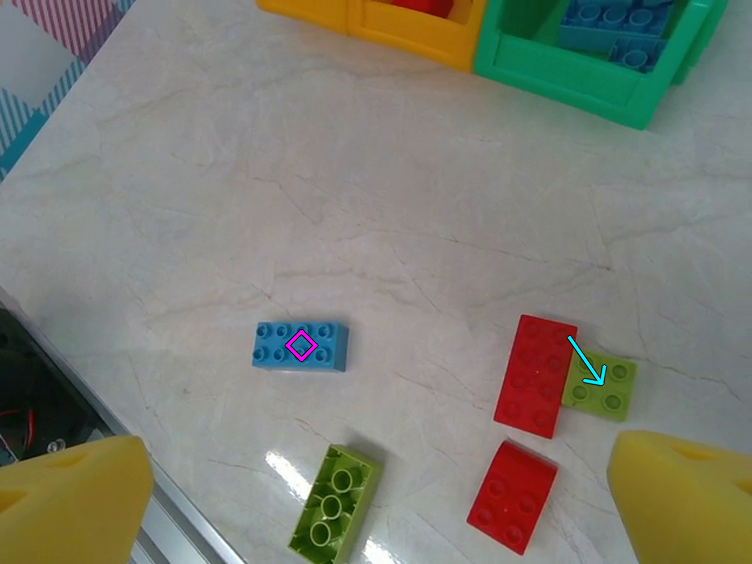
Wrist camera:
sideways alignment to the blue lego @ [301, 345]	4.9 cm to the left
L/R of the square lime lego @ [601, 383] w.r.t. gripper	right
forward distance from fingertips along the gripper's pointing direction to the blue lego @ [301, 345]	19.4 cm
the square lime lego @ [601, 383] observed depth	24.2 cm
